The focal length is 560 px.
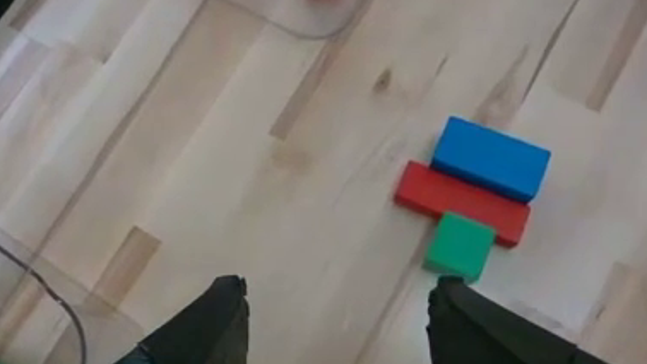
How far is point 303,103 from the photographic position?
366 mm

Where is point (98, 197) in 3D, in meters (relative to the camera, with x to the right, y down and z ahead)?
(-0.149, 0.010, 0.356)

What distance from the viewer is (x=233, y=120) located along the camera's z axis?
36.6cm

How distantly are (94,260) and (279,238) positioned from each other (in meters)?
0.120

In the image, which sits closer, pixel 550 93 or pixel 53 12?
pixel 550 93

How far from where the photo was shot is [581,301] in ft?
1.049

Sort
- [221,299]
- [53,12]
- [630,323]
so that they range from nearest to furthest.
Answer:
[221,299]
[630,323]
[53,12]

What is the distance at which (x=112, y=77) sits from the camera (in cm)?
38.1

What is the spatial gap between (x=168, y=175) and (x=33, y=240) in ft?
0.324

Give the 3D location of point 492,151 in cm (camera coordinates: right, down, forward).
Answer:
(9.4, -1.7, 31.9)

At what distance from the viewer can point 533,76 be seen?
1.187ft

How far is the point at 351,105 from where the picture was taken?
0.364 m

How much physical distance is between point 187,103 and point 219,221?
0.086 meters

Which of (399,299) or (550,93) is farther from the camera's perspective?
(550,93)

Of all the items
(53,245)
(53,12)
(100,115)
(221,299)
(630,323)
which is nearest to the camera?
(221,299)

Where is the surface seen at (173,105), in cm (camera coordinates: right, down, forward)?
(-10.2, -5.2, 37.2)

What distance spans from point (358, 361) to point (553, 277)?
0.122m

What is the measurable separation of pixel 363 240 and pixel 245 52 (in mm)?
153

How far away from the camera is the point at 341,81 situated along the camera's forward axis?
0.369 metres

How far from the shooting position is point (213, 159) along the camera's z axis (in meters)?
0.359

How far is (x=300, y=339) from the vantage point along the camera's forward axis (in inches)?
12.70

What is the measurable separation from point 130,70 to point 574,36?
29.5 centimetres

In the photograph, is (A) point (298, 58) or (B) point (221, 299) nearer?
(B) point (221, 299)
